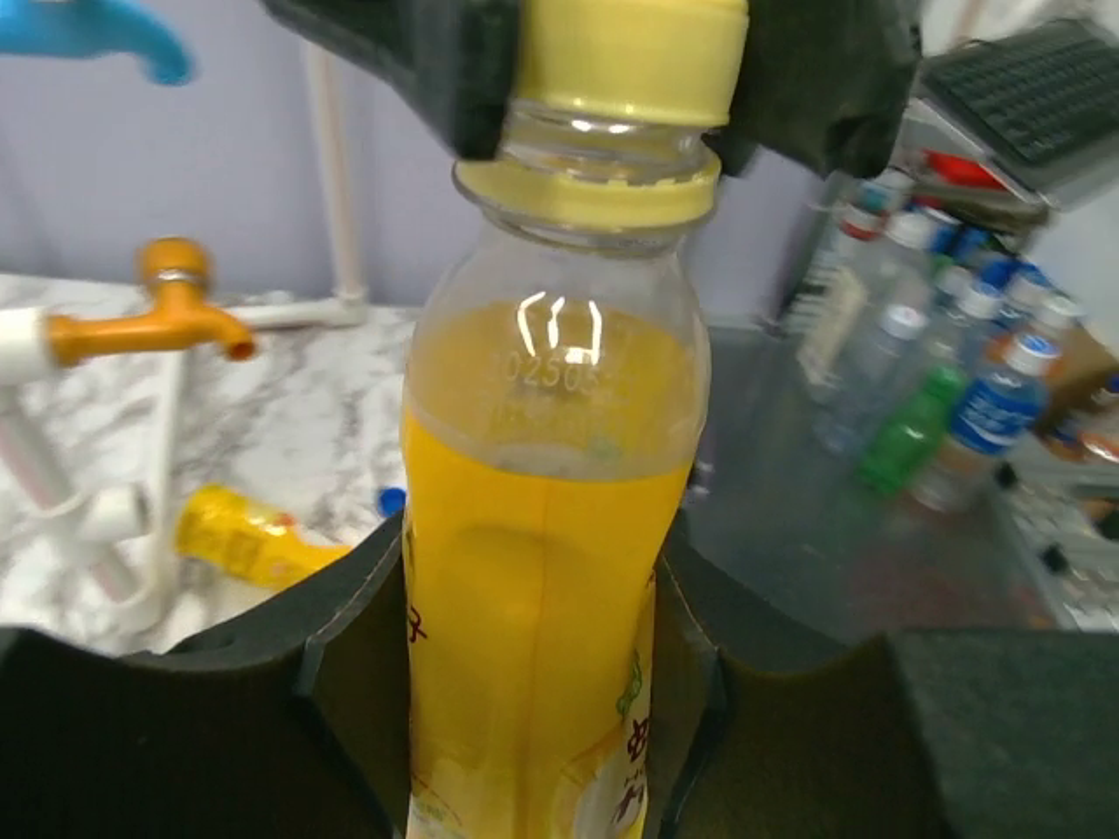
<question>Imagine someone sliding the yellow cap at (626, 60) over to the bottle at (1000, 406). Right or left, in the image?</question>
<answer>Right.</answer>
<question>Is the bottle less than 0.09 m wide from edge to edge?</question>
<answer>Yes.</answer>
<question>which direction in depth does the bottle travel to get to the yellow cap at (626, 60): farther from the camera or closer to it?</question>
<answer>Closer.</answer>
<question>With the bottle as the fixed target, is the yellow cap at (626, 60) moved down or up in the image?</question>
<answer>Down.</answer>
